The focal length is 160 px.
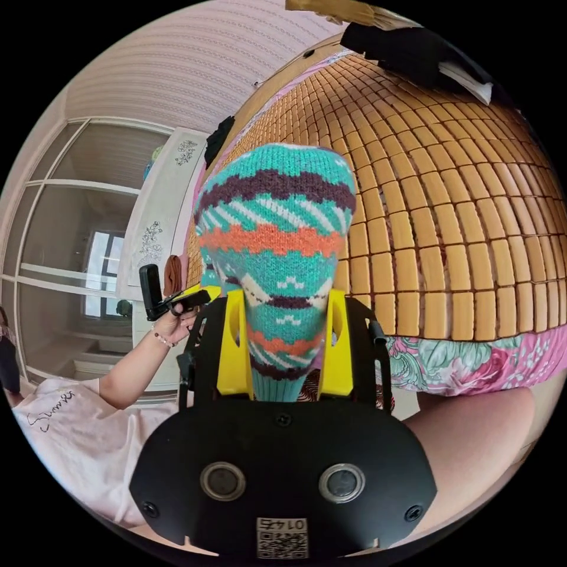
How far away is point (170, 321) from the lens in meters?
0.294

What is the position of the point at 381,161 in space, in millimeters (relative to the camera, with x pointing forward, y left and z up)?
(188, -155, 199)

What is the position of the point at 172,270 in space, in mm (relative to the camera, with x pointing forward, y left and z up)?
(935, 716, 111)

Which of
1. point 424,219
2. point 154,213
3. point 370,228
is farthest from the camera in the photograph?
point 154,213

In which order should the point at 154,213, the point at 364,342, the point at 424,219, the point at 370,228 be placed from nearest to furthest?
the point at 364,342, the point at 424,219, the point at 370,228, the point at 154,213

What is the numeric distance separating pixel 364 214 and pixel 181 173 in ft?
6.410

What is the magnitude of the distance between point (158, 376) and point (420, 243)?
2054 mm

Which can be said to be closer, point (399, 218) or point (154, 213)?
point (399, 218)

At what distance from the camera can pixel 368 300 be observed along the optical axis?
0.204 m

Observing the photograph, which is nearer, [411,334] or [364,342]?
[364,342]

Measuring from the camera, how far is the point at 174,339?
32.3 centimetres

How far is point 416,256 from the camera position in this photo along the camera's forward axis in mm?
160

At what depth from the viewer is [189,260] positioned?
3.394 ft

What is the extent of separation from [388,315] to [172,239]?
167.2 centimetres

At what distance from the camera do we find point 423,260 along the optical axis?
0.503ft

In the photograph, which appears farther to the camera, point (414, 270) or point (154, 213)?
point (154, 213)

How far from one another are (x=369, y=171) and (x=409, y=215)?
0.339ft

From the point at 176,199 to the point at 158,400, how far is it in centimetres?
206.5

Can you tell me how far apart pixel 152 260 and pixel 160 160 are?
1119 millimetres

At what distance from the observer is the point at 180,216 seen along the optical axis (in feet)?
4.351

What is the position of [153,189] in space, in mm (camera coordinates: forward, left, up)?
(1156, 1274, 961)

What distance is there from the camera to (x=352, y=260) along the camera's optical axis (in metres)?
0.225

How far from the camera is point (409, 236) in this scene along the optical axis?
0.166 m
